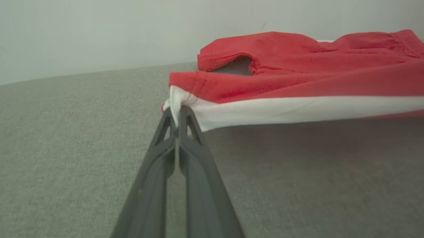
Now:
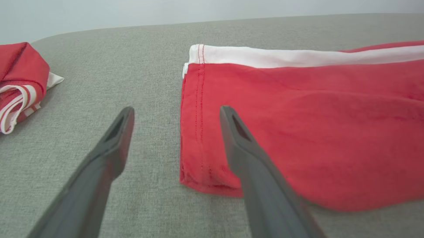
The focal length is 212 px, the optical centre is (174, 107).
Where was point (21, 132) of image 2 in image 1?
out of view
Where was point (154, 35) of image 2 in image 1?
[115, 96]
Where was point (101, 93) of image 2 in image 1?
[19, 235]
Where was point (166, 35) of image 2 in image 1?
[131, 96]
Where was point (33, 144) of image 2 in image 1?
out of view
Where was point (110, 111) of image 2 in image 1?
out of view
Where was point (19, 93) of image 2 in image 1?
out of view
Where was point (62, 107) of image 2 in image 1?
out of view
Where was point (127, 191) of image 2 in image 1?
out of view
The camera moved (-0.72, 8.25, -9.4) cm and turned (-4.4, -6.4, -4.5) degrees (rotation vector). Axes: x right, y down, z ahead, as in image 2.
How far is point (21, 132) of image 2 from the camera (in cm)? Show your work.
Same point in image 1: out of view, so can't triangulate
Estimated depth ≈ 21.2 cm
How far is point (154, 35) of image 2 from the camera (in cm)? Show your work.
Same point in image 1: (115, 96)
Lens distortion: small
Without the rotation = (115, 96) rotated by (4.4, 6.4, 4.5) degrees = (141, 76)
Parallax in y = 76 - 35 = 41 px
Pixels from centre = 76 - 107 = -31 px
Depth = (focal length × move down - pixels from centre × move ahead) / parallax = (212 × 8.25 - (-31) × (-9.4)) / 41 = (1749 - 291.4) / 41 = 1457.6 / 41 = 35.6 cm
